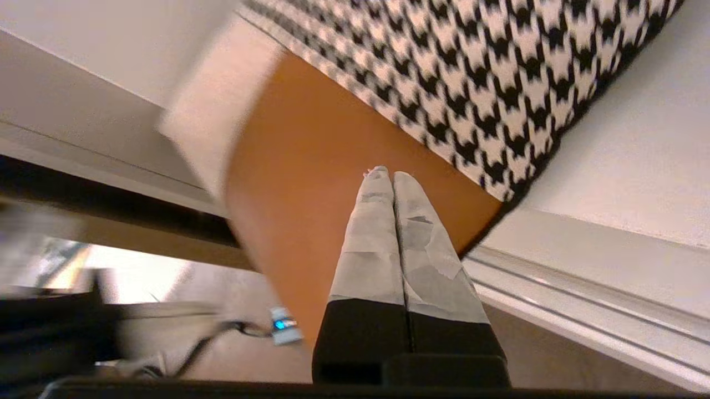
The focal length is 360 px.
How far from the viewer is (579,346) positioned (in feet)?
2.02
